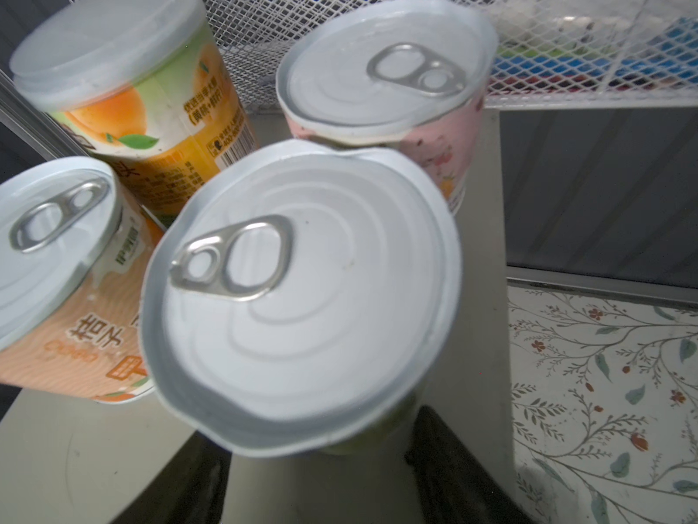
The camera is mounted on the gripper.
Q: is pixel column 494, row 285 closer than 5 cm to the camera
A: nope
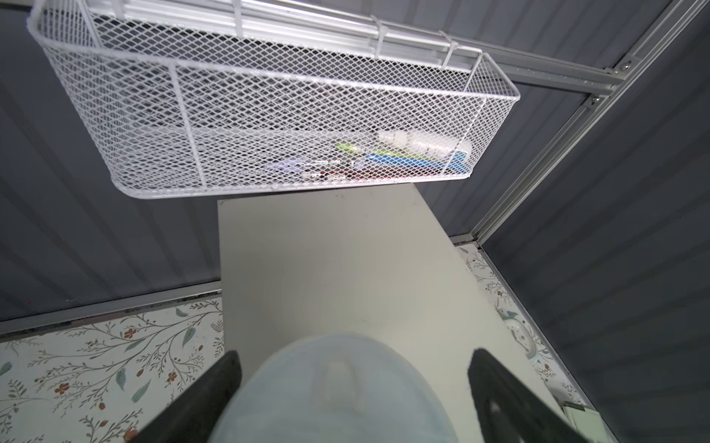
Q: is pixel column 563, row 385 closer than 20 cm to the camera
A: nope
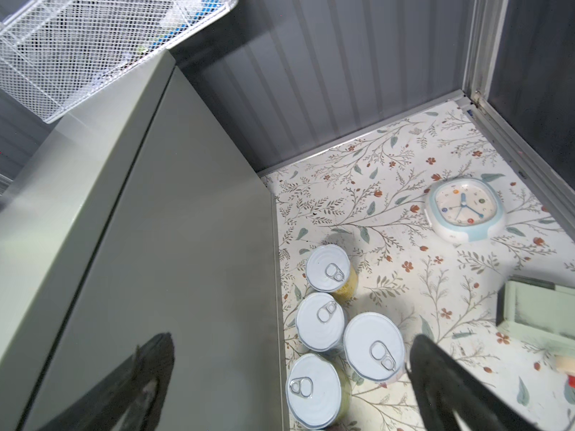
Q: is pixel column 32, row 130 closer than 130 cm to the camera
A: yep
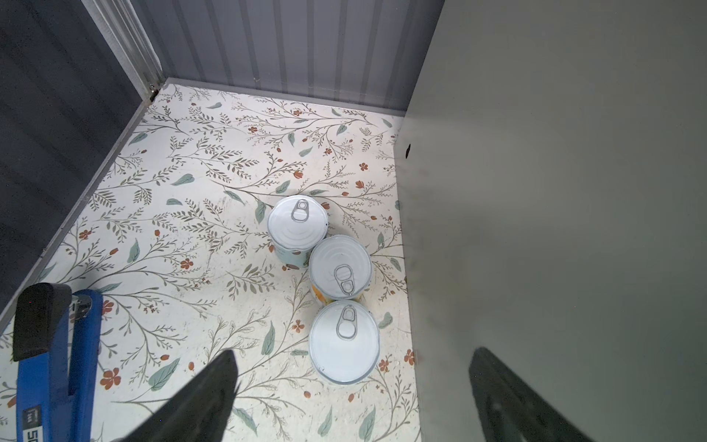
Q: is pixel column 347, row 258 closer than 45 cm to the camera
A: yep
